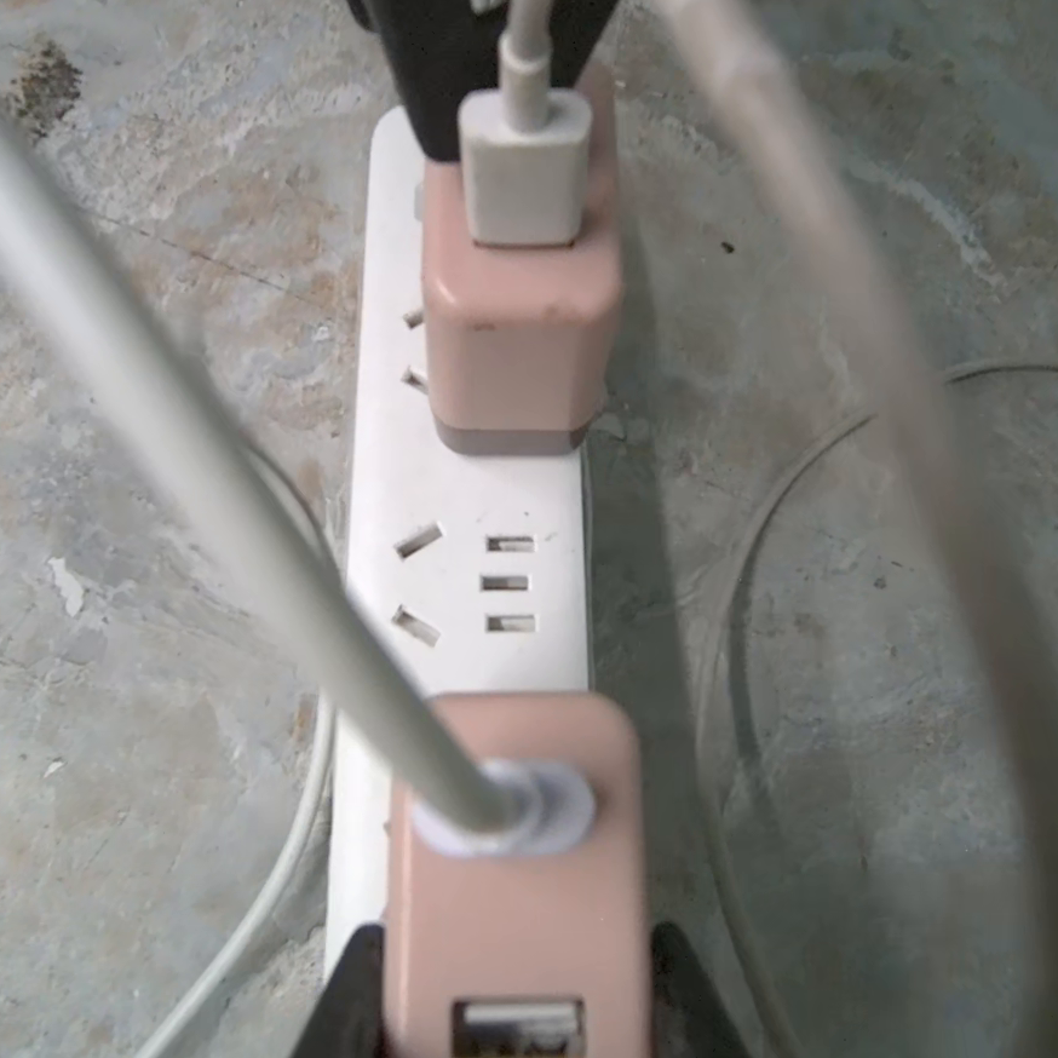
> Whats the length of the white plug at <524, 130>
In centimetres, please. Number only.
2.1
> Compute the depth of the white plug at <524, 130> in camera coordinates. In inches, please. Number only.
3.4
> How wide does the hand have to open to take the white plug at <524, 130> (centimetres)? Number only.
1.4
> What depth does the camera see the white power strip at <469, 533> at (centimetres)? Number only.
12.9
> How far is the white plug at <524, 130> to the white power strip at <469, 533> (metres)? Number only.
0.060
